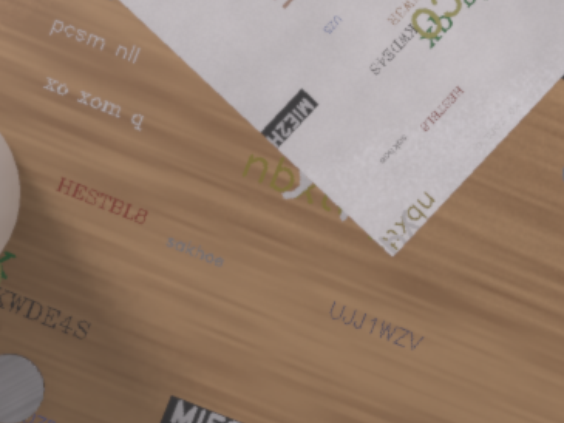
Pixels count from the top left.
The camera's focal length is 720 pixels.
Operator: How far away does the coin near <8, 388> sit from the point where this was shot, in inches? A rough figure will do. Format: JSON
Robot: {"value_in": 9}
Operator: Under 4 inches from the camera, pixel <451, 389>? Format: JSON
Robot: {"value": false}
Operator: Tell me the distance from the viewpoint to pixel <155, 300>. (in inches) A rough figure will do. Format: JSON
Robot: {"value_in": 9}
Operator: Could you work out the distance between the coin near <8, 388> and pixel <268, 411>, in inches? A rough figure will do. Format: JSON
Robot: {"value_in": 3}
Operator: How far is pixel <485, 94> from where the picture was taken, in inches? A rough figure will do. Format: JSON
Robot: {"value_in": 9}
